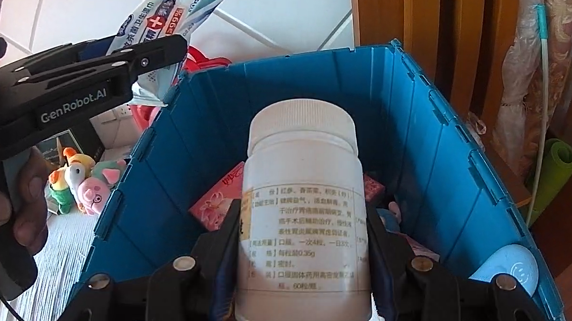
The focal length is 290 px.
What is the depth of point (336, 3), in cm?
73.4
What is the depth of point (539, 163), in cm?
82.8
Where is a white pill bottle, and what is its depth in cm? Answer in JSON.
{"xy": [302, 267], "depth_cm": 7.6}
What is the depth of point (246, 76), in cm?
52.8
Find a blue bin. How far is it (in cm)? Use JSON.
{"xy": [416, 144], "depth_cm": 40.0}
